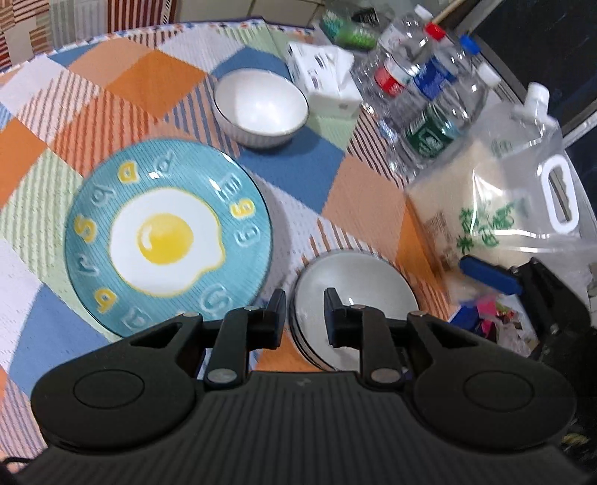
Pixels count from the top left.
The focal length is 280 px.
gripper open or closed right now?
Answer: The gripper is open, with a gap between its two black fingers.
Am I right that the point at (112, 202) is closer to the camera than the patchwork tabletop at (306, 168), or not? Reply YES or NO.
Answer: YES
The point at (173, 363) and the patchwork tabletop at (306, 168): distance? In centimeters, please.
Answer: 33.0
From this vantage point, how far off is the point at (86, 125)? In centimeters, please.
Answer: 26.7
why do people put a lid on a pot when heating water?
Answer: A lid traps heat and steam, so the water boils faster and uses less energy.
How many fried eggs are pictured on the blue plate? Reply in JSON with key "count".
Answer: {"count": 1}
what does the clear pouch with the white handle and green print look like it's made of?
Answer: It looks like it's made of clear flexible plastic.
